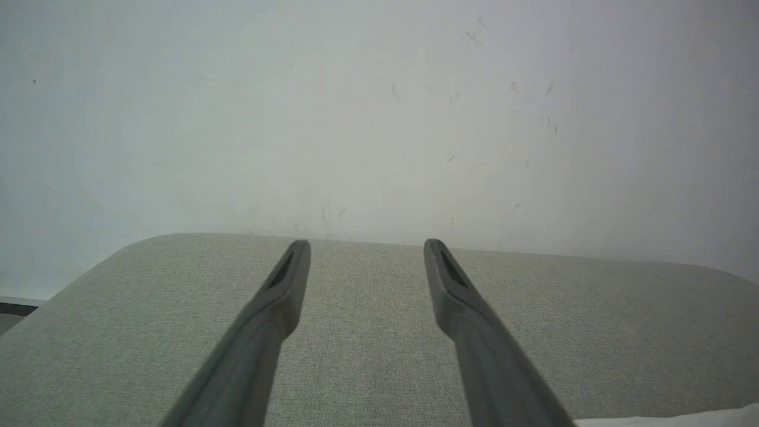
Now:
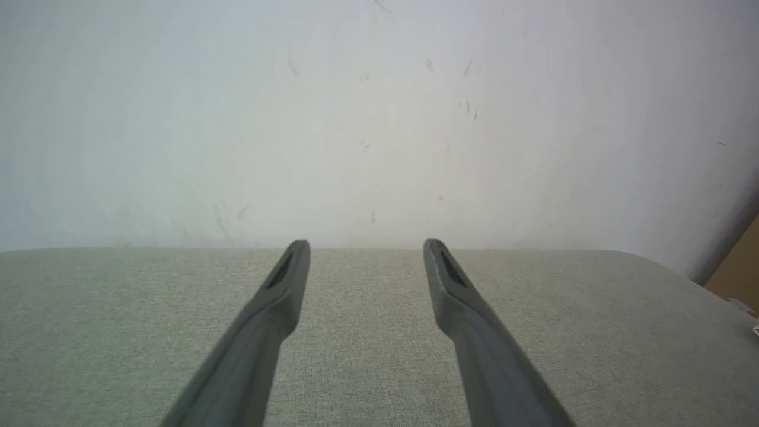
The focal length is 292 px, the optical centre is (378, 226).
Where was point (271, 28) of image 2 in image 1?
[380, 62]
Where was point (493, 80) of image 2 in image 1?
[574, 98]
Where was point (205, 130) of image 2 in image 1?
[321, 144]
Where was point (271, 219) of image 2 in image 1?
[364, 218]
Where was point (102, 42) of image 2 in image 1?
[252, 76]
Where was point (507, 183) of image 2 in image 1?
[584, 194]
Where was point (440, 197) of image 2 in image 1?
[516, 205]
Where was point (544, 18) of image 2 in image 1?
[627, 40]
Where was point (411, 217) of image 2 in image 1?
[487, 222]
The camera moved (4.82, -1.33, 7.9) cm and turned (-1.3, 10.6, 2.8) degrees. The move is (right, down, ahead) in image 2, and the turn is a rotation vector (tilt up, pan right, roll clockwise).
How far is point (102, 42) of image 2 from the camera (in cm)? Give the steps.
Match in image 1: (252, 76)
Lens distortion: too large to triangulate
Depth by eye ≈ 36.2 cm
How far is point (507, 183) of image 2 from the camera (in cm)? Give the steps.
Match in image 1: (584, 194)
Lens distortion: small
Corrected for the turn = (584, 194) rotated by (1.3, -10.6, -2.8) degrees = (510, 183)
Parallax in x = 510 - 507 = 3 px, too small to triangulate
Depth by eye ≈ 57.1 cm
